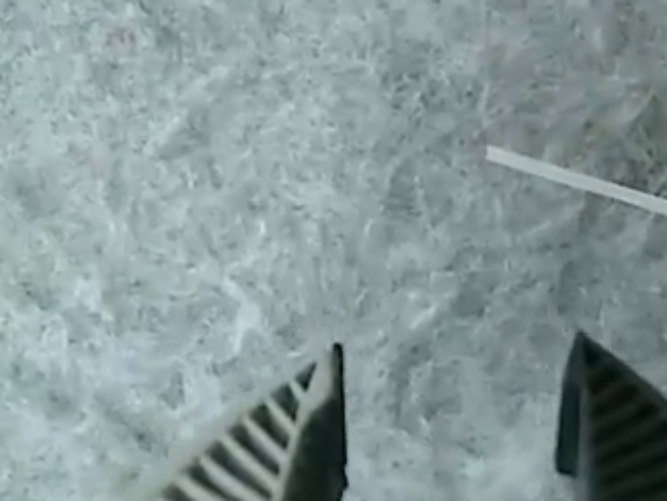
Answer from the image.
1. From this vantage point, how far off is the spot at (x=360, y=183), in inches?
~8.7 inches
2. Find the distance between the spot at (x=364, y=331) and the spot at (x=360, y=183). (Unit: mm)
~35 millimetres
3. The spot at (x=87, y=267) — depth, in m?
~0.233 metres
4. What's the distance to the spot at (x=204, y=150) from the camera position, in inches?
~9.1 inches
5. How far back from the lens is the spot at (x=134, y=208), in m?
~0.233 metres
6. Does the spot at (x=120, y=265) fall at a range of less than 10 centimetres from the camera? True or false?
false
